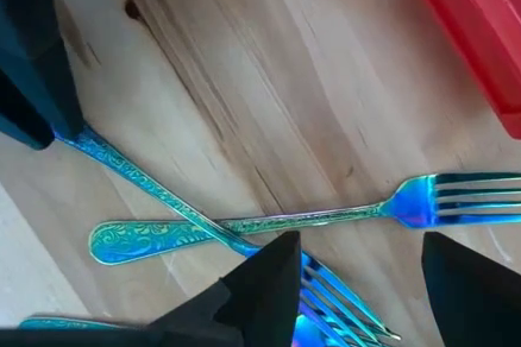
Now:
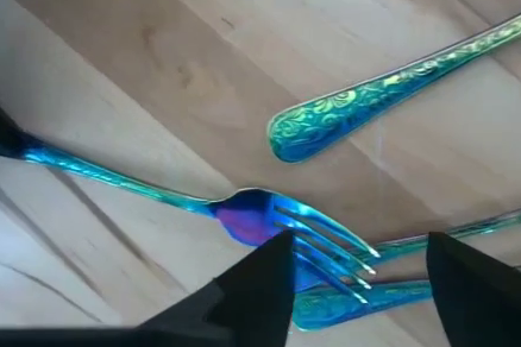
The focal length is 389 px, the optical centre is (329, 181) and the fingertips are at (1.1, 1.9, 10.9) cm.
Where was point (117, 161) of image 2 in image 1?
out of view
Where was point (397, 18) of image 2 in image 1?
[217, 171]
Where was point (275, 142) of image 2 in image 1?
[95, 243]
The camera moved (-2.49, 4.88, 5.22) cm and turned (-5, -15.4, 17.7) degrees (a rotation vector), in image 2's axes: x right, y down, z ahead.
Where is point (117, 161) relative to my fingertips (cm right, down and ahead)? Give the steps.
In image 1: out of view, so can't triangulate
Depth by eye ≈ 16.3 cm
Right of the camera = (x - centre x) × depth / focal length = (117 - 329) × 16.3 / 389 = -8.9 cm
Down from the camera = (y - centre y) × depth / focal length = (161 - 181) × 16.3 / 389 = -0.8 cm
Offset = (right, down, depth) - fingertips = (-8.9, -0.8, 16.3) - (1.1, 1.9, 10.9) = (-10.0, -2.7, 5.4) cm
Would the fingertips close on that exact spot? no
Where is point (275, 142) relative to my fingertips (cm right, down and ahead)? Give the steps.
In image 1: (95, 243)
Lens distortion: small
Without the rotation = (95, 243) rotated by (5, 15.4, -17.7) degrees = (242, 249)
Disparity in y = 249 - 142 = 107 px
Pixels from centre = 249 - 181 = 68 px
Depth = (focal length × move down - pixels from centre × move ahead) / disparity = (389 × 4.88 - 68 × 5.22) / 107 = (1898.32 - 354.96) / 107 = 1543.36 / 107 = 14.4 cm
Right of the camera = (x - centre x) × depth / focal length = (275 - 329) × 14.4 / 389 = -2.0 cm
Down from the camera = (y - centre y) × depth / focal length = (142 - 181) × 14.4 / 389 = -1.4 cm
Offset = (right, down, depth) - fingertips = (-2.0, -1.4, 14.4) - (1.1, 1.9, 10.9) = (-3.1, -3.3, 3.5) cm
Would the fingertips close on that exact spot? no
